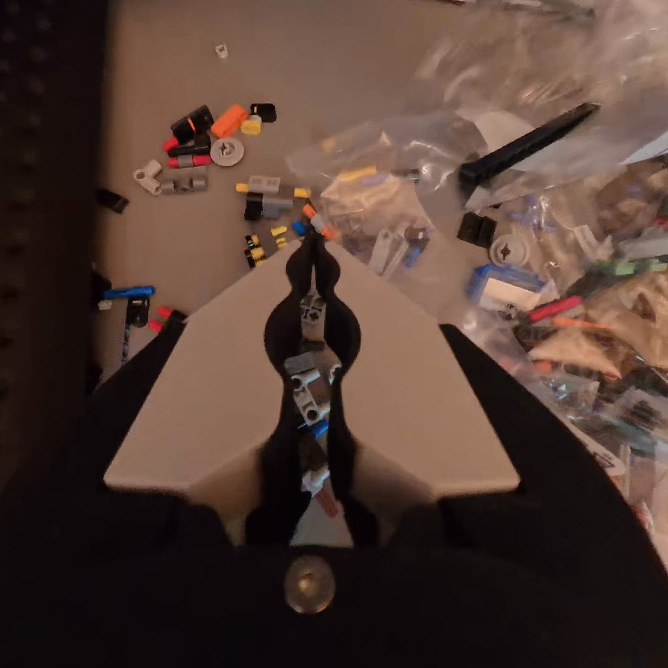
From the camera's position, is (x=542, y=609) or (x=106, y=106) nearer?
(x=542, y=609)

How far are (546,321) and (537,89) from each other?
0.15m

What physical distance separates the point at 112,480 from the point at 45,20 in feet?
0.96

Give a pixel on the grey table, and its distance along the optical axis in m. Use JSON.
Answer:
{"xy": [244, 32], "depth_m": 0.256}

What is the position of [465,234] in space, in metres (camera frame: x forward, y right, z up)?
(0.232, 0.070, 0.055)

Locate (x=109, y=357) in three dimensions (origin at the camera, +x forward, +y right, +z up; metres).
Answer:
(0.210, -0.109, -0.010)

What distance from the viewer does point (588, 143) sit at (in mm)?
232

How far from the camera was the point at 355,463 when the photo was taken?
0.07 m

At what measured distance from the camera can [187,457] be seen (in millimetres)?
69

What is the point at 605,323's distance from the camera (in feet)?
0.65

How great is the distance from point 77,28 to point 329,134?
6.25 inches

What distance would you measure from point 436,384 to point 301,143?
202 mm

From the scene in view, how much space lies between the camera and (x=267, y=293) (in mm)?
102

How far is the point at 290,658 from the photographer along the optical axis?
1.89 inches

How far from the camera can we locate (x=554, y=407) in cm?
18.8

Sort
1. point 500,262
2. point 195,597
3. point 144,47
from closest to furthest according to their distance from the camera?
1. point 195,597
2. point 500,262
3. point 144,47

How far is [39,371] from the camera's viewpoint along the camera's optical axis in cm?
18.7

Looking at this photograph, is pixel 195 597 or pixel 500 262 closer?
pixel 195 597
